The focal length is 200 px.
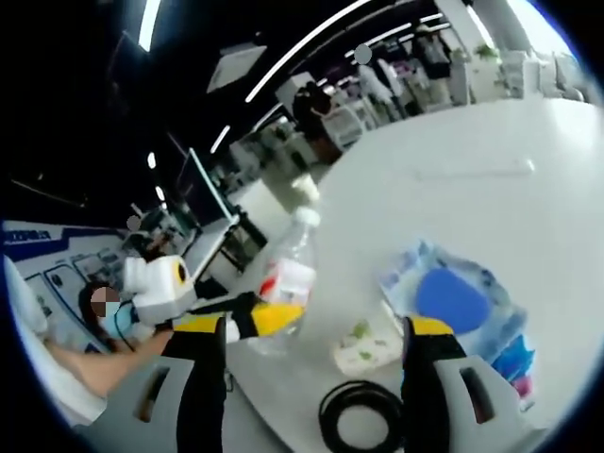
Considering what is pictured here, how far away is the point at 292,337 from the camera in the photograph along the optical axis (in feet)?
1.031

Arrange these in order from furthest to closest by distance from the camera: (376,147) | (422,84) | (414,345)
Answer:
(422,84) → (376,147) → (414,345)

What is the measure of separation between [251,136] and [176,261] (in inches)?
200.78

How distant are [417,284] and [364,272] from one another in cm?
10.6

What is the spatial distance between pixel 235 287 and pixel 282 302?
0.447m

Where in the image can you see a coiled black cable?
(363, 420)

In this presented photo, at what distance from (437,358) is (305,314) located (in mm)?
300

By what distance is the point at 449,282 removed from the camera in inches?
8.14

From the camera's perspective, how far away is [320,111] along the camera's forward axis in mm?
2779

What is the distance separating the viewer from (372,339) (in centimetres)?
17.7

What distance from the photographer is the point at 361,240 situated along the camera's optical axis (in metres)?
0.400

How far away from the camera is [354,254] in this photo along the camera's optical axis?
38.4 cm

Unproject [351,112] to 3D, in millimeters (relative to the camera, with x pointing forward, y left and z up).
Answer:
(2253, -527, 1537)

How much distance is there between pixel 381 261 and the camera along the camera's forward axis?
0.326 m

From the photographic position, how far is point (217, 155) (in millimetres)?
4422

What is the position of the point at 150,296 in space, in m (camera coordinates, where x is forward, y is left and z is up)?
(0.144, 0.162, -0.067)

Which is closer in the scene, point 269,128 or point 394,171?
point 394,171

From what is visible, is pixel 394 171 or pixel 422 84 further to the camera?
pixel 422 84
